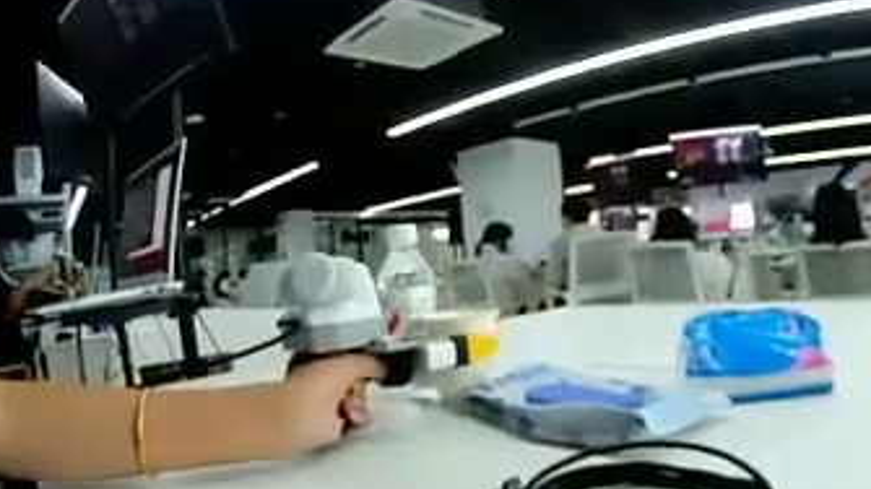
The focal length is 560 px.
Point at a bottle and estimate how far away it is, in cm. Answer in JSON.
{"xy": [401, 279], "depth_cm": 56.3}
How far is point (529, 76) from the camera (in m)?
4.835
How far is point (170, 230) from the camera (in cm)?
79.2
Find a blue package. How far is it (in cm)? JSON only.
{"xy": [750, 352], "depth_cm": 42.5}
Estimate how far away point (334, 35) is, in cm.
385.7
